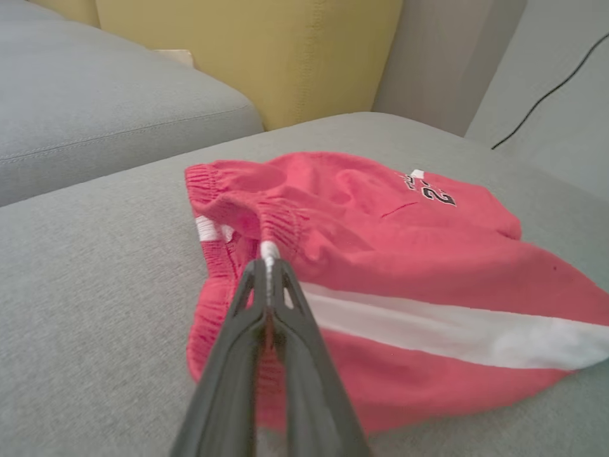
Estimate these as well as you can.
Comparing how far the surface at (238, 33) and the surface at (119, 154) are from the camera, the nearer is the surface at (119, 154).
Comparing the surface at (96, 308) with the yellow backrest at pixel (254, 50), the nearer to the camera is the surface at (96, 308).
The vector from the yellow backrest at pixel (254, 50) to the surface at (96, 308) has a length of 65.3 centimeters.
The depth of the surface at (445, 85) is 75.4 centimeters.
